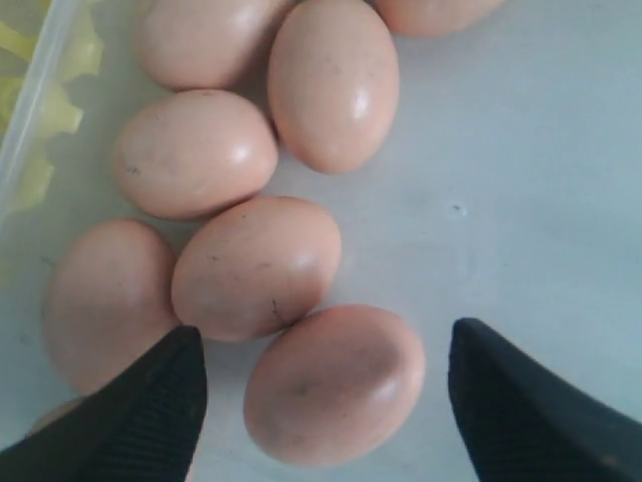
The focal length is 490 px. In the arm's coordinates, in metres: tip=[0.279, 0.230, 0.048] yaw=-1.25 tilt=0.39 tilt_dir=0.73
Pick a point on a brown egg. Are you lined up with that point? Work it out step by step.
Brown egg: at (336, 391)
Where the gripper would land: (337, 337)
Offset right in the picture: about 0.001 m
Offset up in the picture: about -0.013 m
Picture right, in the arm's axes = (cos(yaw), sin(yaw)) = (cos(-1.25), sin(-1.25)) = (0.315, -0.949)
Picture up, in the arm's axes = (-sin(yaw), cos(yaw)) = (0.949, 0.315)
Move = offset right * picture right + offset up * picture up = 0.001 * (0.315, -0.949) + (-0.013) * (0.949, 0.315) = (-0.012, -0.005) m
New position = tip + move = (0.279, 0.230) + (-0.012, -0.005) = (0.267, 0.225) m
Length of the move = sqrt((-0.012)^2 + (-0.005)^2) = 0.013 m
Lined up (within 0.02 m)? 0.013 < 0.02, so yes
